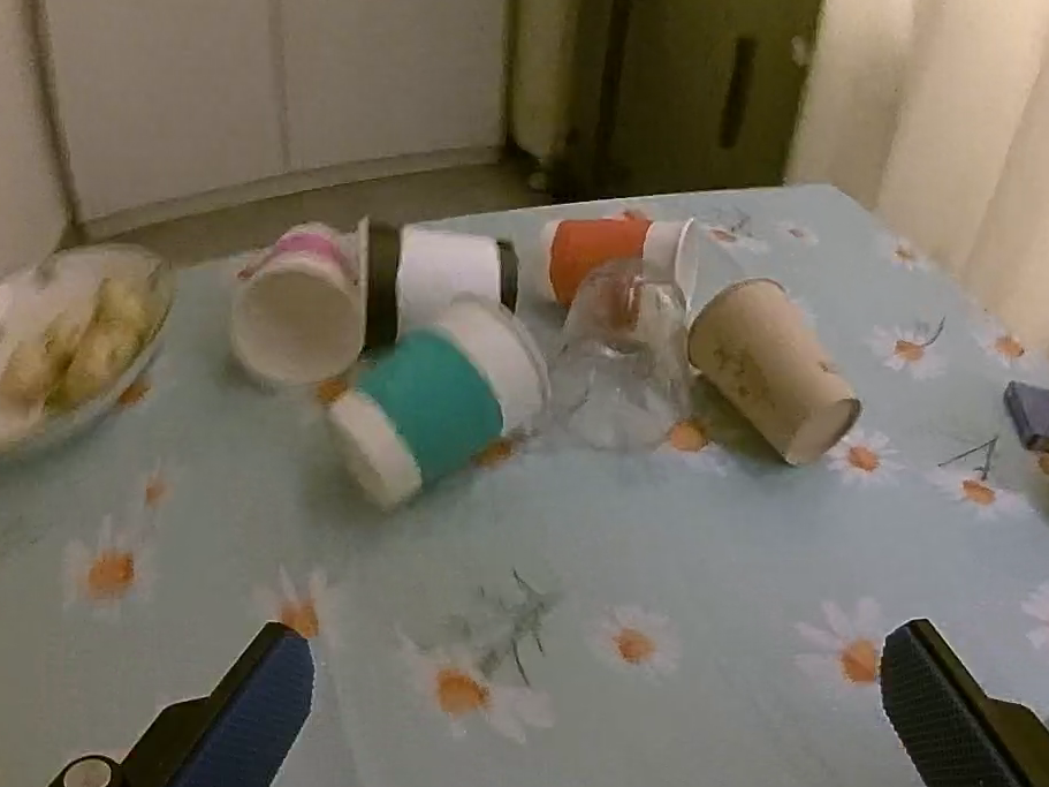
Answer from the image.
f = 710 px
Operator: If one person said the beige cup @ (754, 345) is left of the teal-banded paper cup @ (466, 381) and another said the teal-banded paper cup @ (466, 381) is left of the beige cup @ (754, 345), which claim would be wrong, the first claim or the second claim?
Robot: the first claim
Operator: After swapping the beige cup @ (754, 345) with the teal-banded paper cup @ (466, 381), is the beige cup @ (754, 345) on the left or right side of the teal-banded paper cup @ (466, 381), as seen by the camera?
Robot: left
